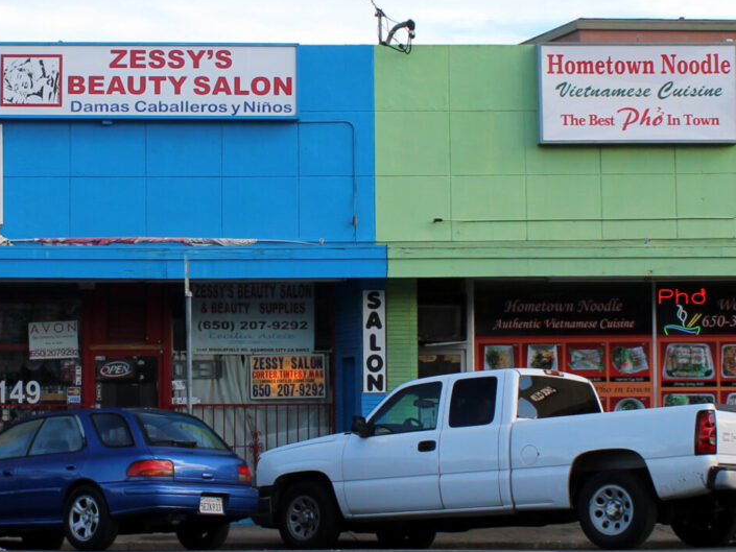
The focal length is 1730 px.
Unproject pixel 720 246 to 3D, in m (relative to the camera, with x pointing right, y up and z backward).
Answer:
(4.03, 0.34, -20.54)

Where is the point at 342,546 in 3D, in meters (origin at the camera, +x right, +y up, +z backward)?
(-0.26, -2.73, -17.65)

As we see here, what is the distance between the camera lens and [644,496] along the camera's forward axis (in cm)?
1505

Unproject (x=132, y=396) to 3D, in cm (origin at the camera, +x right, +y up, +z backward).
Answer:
(-287, -147, -2095)

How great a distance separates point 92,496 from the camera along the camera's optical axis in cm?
1595

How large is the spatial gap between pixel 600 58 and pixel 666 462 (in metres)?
7.57

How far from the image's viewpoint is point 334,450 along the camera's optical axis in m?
16.7

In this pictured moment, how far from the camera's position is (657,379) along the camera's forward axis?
21.6 metres

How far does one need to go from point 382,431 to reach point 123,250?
15.3 feet

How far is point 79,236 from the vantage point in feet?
66.5

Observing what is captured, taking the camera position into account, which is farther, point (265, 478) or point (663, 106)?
point (663, 106)

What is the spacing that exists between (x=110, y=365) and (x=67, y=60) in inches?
147

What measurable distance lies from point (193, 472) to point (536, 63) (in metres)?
7.71

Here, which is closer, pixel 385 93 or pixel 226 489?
pixel 226 489

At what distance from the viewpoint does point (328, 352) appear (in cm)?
2138

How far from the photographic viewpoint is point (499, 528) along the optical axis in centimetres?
2006

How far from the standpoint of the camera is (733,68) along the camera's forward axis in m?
21.4

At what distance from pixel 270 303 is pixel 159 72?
3142 mm

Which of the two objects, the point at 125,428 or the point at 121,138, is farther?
the point at 121,138

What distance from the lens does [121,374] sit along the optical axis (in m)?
20.9

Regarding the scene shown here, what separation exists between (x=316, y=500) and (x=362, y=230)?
481 cm
